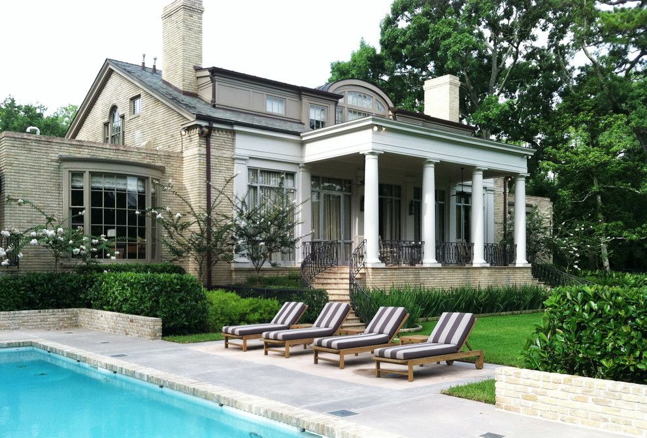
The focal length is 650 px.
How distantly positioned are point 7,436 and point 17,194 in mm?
11917

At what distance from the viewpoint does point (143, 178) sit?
64.4 feet

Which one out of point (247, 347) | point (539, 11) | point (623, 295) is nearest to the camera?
point (623, 295)

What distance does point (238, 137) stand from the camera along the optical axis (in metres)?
20.4

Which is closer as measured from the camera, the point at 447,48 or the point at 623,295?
the point at 623,295

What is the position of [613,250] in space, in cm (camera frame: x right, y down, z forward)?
(1633, 178, 3681)

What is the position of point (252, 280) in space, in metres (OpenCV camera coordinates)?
(-2.13, 1.84, 19.67)

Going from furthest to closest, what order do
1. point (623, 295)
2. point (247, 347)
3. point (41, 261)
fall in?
point (41, 261) → point (247, 347) → point (623, 295)

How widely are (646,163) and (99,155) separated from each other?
2769cm

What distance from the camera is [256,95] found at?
23.0 m

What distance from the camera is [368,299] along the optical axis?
16812mm

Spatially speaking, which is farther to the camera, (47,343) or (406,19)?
(406,19)

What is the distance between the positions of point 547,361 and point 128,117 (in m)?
19.9

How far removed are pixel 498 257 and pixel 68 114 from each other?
47858 millimetres

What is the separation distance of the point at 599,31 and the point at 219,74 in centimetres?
2460

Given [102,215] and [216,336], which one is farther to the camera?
[102,215]

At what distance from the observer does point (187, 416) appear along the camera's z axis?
8383mm

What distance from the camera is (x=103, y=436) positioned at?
25.0 feet

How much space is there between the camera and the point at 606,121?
32.2 meters

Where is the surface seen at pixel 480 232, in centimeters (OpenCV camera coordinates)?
(549, 47, 2289)

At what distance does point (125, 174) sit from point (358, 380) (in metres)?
11.8

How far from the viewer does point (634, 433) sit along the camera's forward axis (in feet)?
21.4

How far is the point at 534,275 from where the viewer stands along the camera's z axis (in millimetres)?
26891
